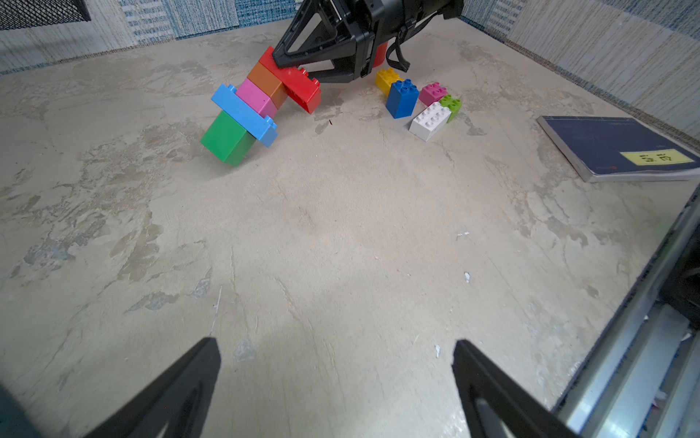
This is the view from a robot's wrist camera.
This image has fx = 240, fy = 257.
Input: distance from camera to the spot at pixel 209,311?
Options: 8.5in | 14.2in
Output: 8.5in
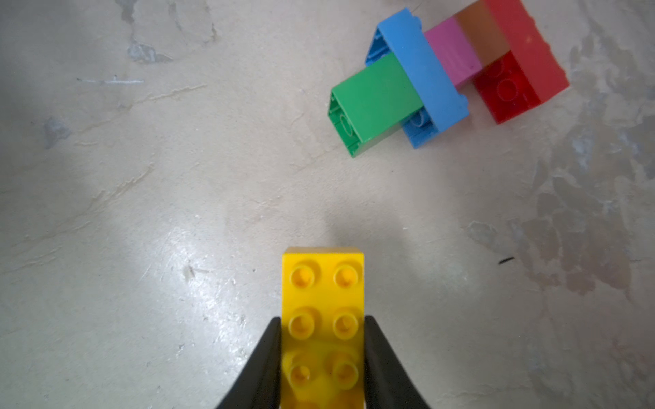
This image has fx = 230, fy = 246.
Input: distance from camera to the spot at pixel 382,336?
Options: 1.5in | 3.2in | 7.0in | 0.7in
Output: 3.2in
